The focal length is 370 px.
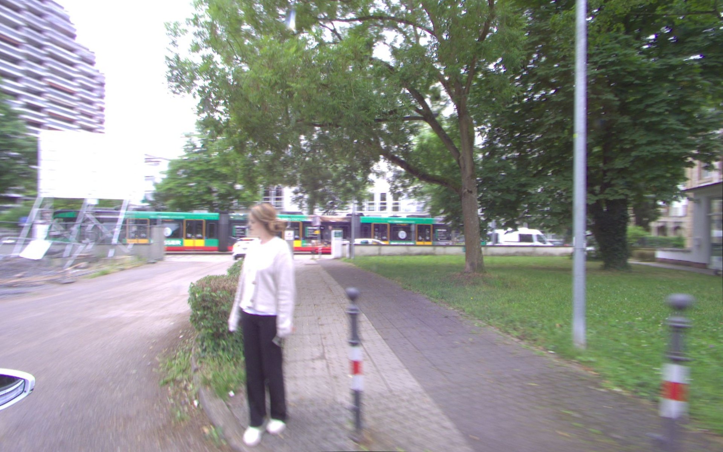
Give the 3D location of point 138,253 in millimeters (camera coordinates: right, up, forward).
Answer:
(-12843, -1152, 21187)

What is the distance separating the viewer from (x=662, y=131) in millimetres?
11969

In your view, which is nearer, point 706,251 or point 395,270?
point 395,270

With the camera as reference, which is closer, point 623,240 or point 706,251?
point 623,240

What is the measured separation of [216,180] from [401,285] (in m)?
33.7

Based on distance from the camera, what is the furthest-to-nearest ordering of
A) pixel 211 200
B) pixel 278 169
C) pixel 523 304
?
pixel 211 200 > pixel 278 169 > pixel 523 304

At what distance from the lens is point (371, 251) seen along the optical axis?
24.1 meters

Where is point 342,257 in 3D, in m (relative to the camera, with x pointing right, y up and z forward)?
(-1.27, -1.51, 23.66)

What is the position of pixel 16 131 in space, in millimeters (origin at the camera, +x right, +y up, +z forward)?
(-21459, 6071, 22964)

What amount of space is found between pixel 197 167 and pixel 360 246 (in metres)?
22.5

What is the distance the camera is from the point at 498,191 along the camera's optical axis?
1550cm

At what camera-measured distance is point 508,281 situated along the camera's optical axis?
10172 millimetres

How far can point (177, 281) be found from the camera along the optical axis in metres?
12.4

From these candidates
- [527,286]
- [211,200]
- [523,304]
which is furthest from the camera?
[211,200]

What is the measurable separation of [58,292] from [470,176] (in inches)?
476

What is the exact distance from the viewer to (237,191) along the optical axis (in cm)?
4158

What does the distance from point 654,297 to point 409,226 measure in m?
26.0

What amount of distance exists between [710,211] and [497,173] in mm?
11805

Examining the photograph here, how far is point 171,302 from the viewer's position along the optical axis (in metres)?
8.54

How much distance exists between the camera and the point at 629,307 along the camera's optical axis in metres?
6.70

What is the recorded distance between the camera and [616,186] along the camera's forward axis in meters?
14.4

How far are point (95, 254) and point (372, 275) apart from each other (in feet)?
54.2

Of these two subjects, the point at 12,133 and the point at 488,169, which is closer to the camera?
the point at 488,169
